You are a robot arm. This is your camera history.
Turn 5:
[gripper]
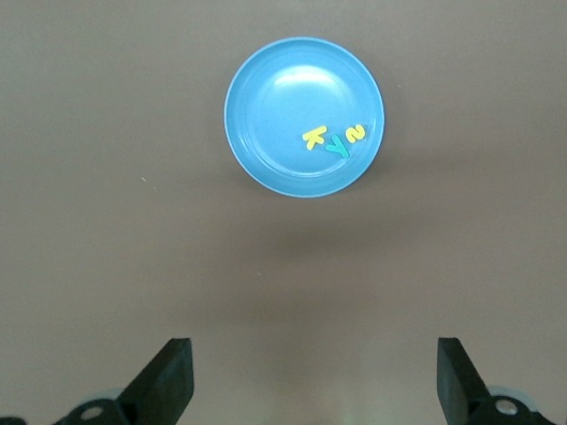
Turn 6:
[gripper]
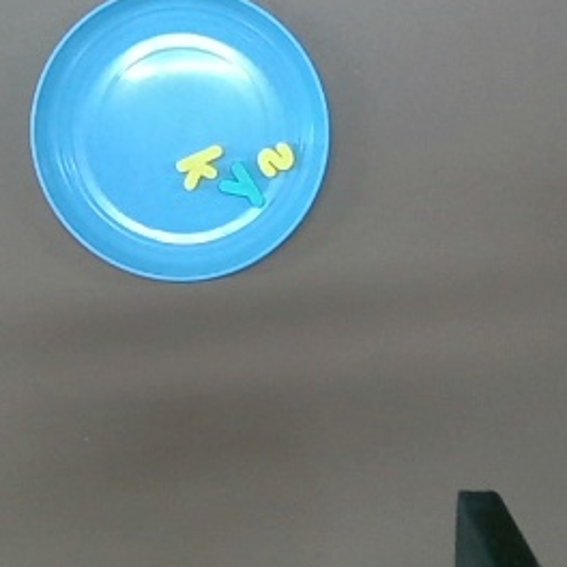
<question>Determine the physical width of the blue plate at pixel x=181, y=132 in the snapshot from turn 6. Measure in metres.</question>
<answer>0.198</answer>
